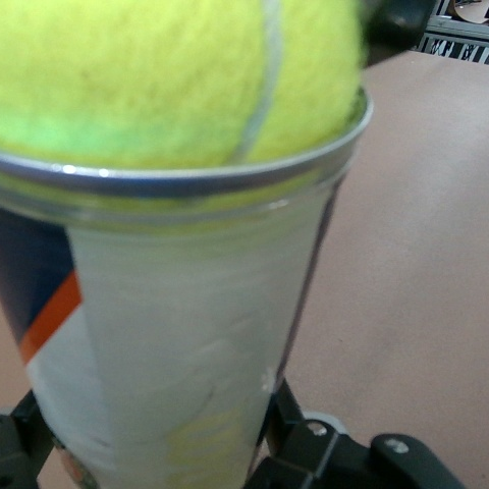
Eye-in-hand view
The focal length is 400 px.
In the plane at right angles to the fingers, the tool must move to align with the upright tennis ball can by 1 centimetre right and 5 centimetres up.
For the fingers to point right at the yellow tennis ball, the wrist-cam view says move up.
